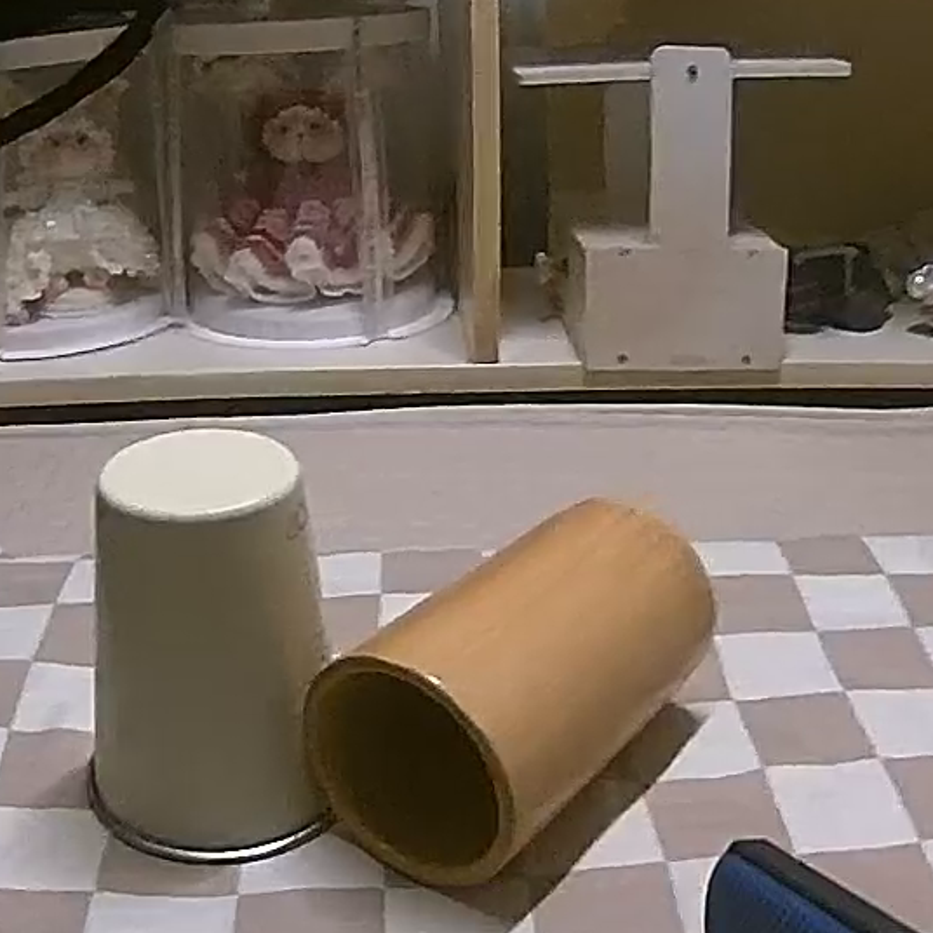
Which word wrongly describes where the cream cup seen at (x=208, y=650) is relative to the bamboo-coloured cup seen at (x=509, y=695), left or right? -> right
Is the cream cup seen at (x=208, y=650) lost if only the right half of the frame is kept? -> yes
